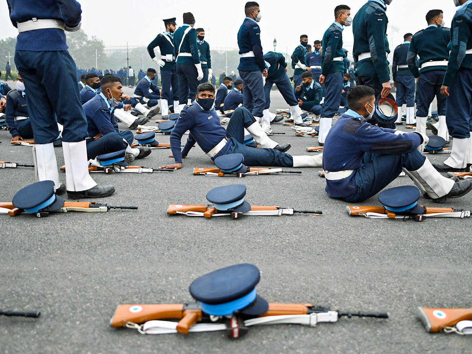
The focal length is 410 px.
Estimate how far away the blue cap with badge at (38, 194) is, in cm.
315.2
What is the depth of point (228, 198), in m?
3.160
